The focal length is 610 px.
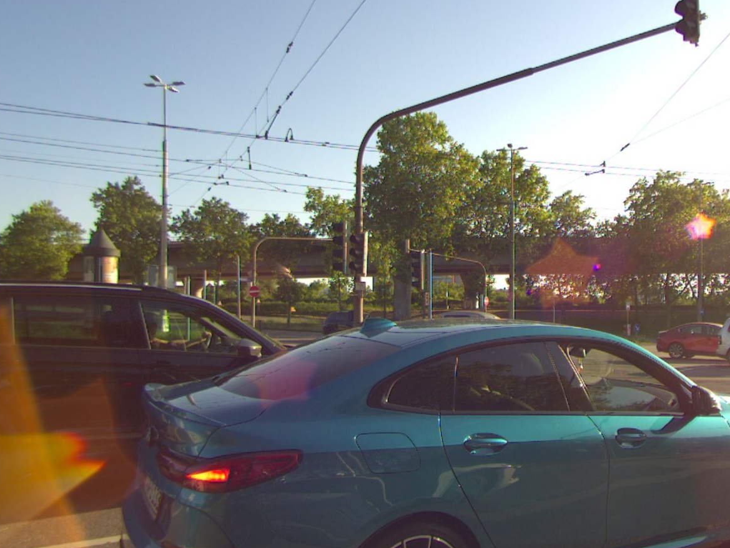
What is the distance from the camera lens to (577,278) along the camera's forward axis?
70948 millimetres

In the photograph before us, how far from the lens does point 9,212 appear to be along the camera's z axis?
271ft

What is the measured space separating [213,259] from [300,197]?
2789cm

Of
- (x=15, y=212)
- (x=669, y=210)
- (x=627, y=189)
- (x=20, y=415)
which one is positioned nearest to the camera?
(x=20, y=415)

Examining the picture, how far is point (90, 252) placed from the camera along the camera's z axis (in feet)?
108

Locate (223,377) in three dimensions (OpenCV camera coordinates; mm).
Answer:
(-702, 504, 3231)

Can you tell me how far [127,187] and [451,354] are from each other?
7710 cm

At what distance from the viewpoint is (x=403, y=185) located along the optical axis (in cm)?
4728

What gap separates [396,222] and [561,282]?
28741 mm

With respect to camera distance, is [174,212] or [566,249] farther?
[174,212]

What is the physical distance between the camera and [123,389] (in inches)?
199

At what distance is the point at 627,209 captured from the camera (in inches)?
2700

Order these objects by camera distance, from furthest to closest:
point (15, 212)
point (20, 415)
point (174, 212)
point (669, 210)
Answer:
1. point (15, 212)
2. point (174, 212)
3. point (669, 210)
4. point (20, 415)

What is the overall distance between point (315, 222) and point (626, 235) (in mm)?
39863

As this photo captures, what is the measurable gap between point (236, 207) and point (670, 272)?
52.4 m

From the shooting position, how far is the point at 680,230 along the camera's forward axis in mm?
63461

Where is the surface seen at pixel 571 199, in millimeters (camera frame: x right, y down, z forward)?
(26324, -9185, 75957)

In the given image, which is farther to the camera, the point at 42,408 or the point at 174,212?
the point at 174,212

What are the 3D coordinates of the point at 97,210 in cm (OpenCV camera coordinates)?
(-2836, -636, 7191)

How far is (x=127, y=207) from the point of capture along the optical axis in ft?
241

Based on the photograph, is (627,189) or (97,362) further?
(627,189)

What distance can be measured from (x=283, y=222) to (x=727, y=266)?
1875 inches

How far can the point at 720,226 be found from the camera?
6163 centimetres
